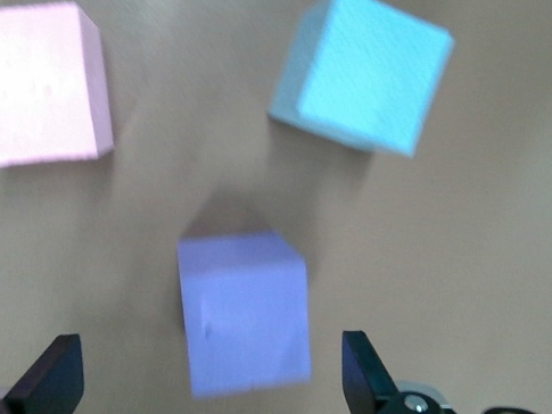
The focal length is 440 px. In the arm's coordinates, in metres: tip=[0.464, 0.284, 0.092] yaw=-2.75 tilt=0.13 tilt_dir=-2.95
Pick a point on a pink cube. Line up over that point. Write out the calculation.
Pink cube: pixel (16, 84)
Spot straight below the gripper: (206, 296)
Error right in the image ~ -0.076 m
Error up in the image ~ 0.096 m
Image right, in the arm's axes = (cos(yaw), sin(yaw)) = (cos(-2.75), sin(-2.75)) = (-0.924, -0.382)
Image up, in the arm's axes = (-sin(yaw), cos(yaw)) = (0.382, -0.924)
Move = error right * image right + error up * image up = -0.076 * (-0.924, -0.382) + 0.096 * (0.382, -0.924) = (0.107, -0.060) m
New position = tip + move = (0.464, 0.284) + (0.107, -0.060) = (0.571, 0.224) m
Distance to move = sqrt(0.107**2 + (-0.060)**2) = 0.123 m
Lined up before moving (within 0.02 m)? 0.123 >= 0.02, so no
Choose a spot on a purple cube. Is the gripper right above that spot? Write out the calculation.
Purple cube: pixel (245, 313)
Spot straight below the gripper: (206, 296)
Error right in the image ~ 0.018 m
Error up in the image ~ -0.009 m
Image right, in the arm's axes = (cos(yaw), sin(yaw)) = (cos(-2.75), sin(-2.75)) = (-0.924, -0.382)
Image up, in the arm's axes = (-sin(yaw), cos(yaw)) = (0.382, -0.924)
Move = error right * image right + error up * image up = 0.018 * (-0.924, -0.382) + (-0.009) * (0.382, -0.924) = (-0.020, 0.001) m
New position = tip + move = (0.464, 0.284) + (-0.020, 0.001) = (0.444, 0.285) m
Distance to move = sqrt((-0.020)**2 + 0.001**2) = 0.02002 m
Lined up (within 0.02 m)? 0.02002 >= 0.02, so no
